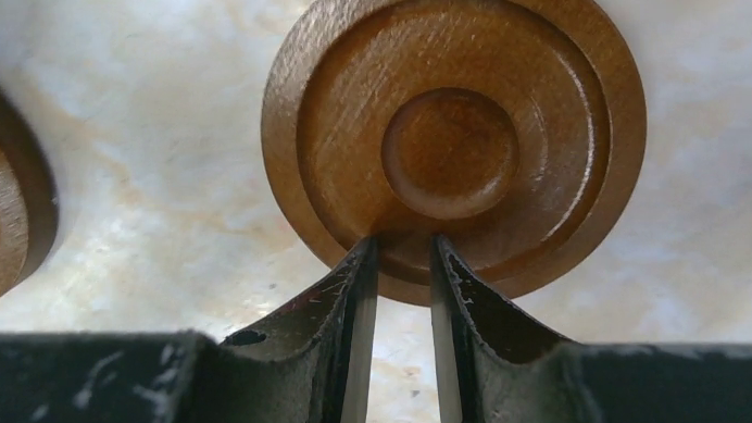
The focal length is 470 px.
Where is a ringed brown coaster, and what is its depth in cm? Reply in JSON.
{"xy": [453, 119], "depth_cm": 14.0}
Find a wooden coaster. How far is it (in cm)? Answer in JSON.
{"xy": [5, 215], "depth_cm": 15.3}
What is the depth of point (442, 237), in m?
0.141
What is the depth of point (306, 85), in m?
0.136
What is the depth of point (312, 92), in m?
0.138
